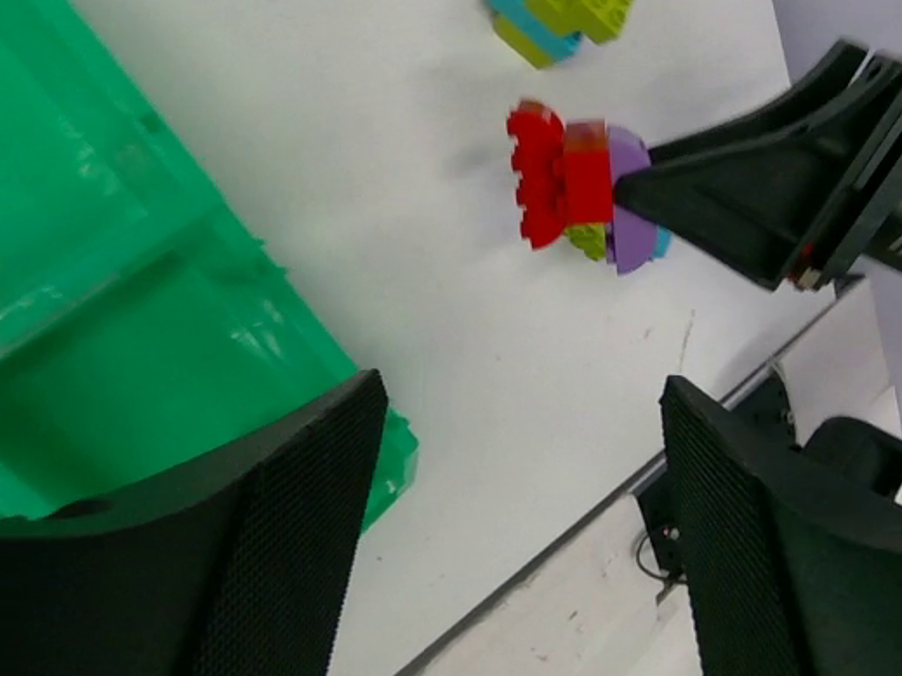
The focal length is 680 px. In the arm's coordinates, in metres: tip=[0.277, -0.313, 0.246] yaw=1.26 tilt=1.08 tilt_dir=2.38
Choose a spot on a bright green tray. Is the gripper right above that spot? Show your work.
Bright green tray: at (153, 338)
Where the gripper would land: (236, 350)
Error right in the image: about -0.036 m
Error up in the image: about 0.006 m
Image right, in the arm's axes = (cos(yaw), sin(yaw)) = (cos(1.26), sin(1.26)) = (0.306, 0.952)
Image up, in the arm's axes = (-sin(yaw), cos(yaw)) = (-0.952, 0.306)
Move = error right * image right + error up * image up = -0.036 * (0.306, 0.952) + 0.006 * (-0.952, 0.306) = (-0.017, -0.032) m
Target = tip + move = (0.277, -0.313) + (-0.017, -0.032) = (0.260, -0.345) m
Distance to move = sqrt((-0.017)^2 + (-0.032)^2) = 0.036 m
Lined up (within 0.02 m)? 0.036 >= 0.02, so no
